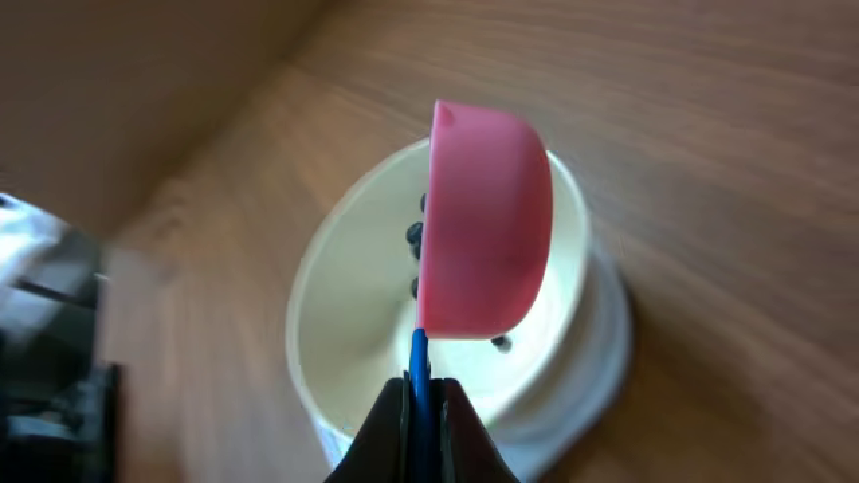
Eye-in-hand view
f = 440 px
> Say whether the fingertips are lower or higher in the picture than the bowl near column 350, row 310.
In the picture, the fingertips appear lower than the bowl near column 350, row 310.
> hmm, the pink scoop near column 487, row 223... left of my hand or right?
For the pink scoop near column 487, row 223, it's right.
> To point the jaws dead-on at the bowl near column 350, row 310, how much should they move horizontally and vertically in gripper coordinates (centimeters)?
It's 4.8cm left and 8.3cm down in the gripper's frame.
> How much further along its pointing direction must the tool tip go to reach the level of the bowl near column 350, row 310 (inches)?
Roughly 6.3in ahead of the tips.
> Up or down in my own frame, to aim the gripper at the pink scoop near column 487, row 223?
Go up.
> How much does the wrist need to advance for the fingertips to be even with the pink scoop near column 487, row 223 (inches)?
1.2in ahead.
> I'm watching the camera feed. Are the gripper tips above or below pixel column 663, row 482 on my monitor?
The gripper tips appear above pixel column 663, row 482 in the picture.
